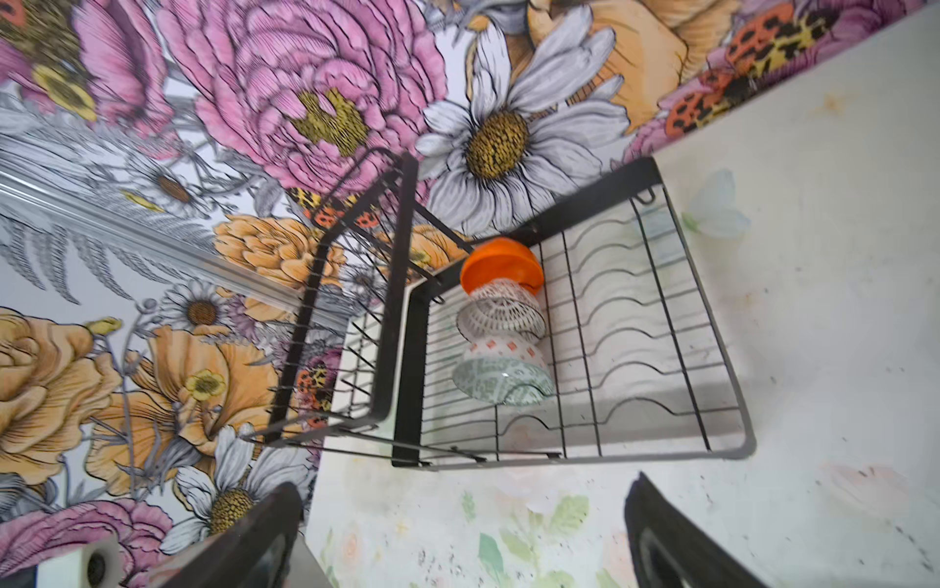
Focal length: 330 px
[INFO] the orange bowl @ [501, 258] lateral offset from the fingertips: 56 millimeters right
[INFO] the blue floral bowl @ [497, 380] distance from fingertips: 353 millimeters
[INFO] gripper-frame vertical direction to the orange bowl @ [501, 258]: down
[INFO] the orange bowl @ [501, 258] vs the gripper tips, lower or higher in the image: higher
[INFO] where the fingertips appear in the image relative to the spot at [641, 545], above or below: above
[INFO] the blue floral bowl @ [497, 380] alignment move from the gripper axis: 54 millimeters right, 189 millimeters down
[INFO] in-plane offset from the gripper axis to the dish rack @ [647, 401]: 187 millimeters right, 131 millimeters down
